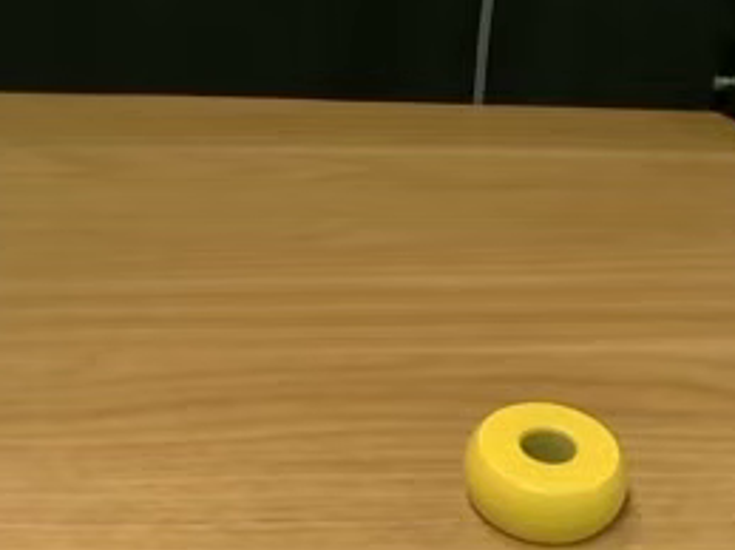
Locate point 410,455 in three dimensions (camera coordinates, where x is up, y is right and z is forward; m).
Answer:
(-0.057, 0.013, 0.350)

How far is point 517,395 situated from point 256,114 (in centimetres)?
26.6

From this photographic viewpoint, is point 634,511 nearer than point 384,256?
Yes

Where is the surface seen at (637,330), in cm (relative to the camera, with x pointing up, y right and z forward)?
(-2.1, 10.3, 42.2)

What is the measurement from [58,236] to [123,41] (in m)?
0.269

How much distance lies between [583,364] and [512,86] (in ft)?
1.180

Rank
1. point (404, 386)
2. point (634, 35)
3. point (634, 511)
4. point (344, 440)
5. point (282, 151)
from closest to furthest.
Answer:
1. point (634, 511)
2. point (344, 440)
3. point (404, 386)
4. point (282, 151)
5. point (634, 35)

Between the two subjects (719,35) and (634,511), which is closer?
(634,511)

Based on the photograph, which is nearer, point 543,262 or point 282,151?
point 543,262

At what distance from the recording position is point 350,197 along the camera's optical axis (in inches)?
20.01

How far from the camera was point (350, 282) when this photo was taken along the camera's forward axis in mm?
443

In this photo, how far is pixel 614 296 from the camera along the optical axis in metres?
0.443

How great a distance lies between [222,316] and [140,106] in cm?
21.6

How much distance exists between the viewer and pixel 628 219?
0.506m

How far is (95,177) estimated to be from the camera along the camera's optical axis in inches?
20.15

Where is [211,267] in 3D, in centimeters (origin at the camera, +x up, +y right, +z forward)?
(0.3, -6.2, 44.6)

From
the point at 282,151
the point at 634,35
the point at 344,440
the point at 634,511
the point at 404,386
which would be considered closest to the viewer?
the point at 634,511

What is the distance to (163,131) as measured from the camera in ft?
1.845

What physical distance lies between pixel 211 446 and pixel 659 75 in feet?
1.584

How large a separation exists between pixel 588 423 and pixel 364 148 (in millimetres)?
257

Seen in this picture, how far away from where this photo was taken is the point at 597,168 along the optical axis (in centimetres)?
55.2

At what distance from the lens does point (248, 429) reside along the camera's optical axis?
14.06 inches

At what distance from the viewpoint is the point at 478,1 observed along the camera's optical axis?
69.7 cm
